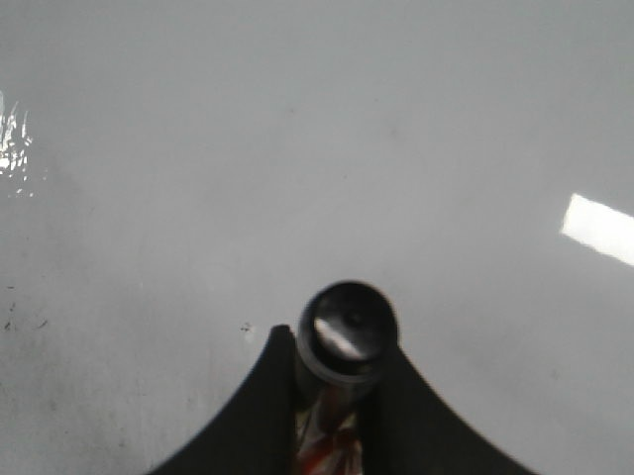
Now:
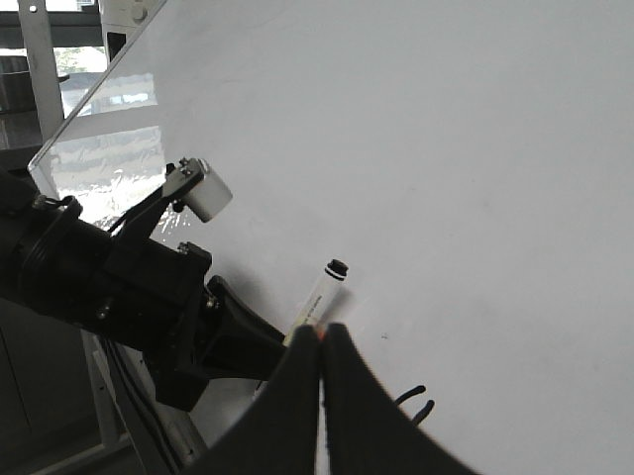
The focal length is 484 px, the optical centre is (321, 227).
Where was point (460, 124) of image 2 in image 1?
[353, 18]
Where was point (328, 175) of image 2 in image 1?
[167, 85]
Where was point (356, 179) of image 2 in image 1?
[207, 92]
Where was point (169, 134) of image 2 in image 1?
out of view
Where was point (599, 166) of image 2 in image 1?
[540, 81]
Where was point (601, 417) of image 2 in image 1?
[547, 437]
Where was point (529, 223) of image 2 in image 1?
[446, 157]
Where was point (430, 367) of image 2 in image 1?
hidden
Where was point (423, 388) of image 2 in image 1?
hidden
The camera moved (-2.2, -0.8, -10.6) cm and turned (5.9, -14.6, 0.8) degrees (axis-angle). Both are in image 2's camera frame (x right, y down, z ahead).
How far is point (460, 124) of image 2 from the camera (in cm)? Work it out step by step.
In image 1: (353, 18)
Lens distortion: small
With the camera's turn undone = (353, 18) rotated by (-5.9, 14.6, -0.8) degrees = (475, 65)
Shift in y = 65 - 124 = -59 px
Pixels from centre = 65 - 227 = -162 px
Depth = (focal length * move down - pixels from centre * move ahead) / shift = (484 * (-0.8) - (-162) * (-10.6)) / (-59) = (-387.2 - 1717.2) / (-59) = -2104.4 / (-59) = 35.7 cm
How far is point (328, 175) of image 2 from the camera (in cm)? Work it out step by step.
In image 1: (167, 85)
Lens distortion: small
With the camera's turn undone = (167, 85) rotated by (-5.9, 14.6, -0.8) degrees = (296, 144)
Shift in x = 296 - 328 = -32 px
Pixels from centre = 296 - 321 = -25 px
Depth = (focal length * move right - pixels from centre * move ahead) / shift = (484 * (-2.2) - (-25) * (-10.6)) / (-32) = (-1064.8 - 265) / (-32) = -1329.8 / (-32) = 41.6 cm
